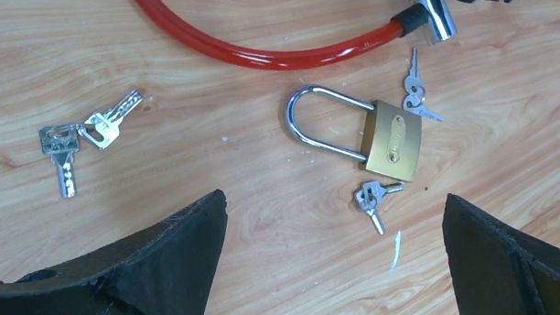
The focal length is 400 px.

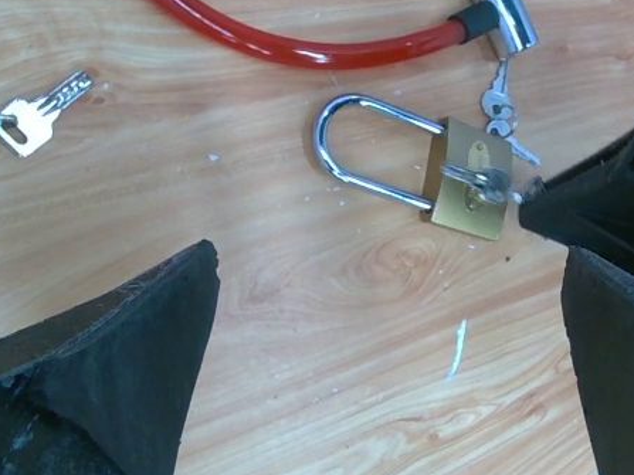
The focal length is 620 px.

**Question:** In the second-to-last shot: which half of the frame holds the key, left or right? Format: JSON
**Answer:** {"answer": "left"}

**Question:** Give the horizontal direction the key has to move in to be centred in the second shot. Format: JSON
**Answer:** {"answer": "right"}

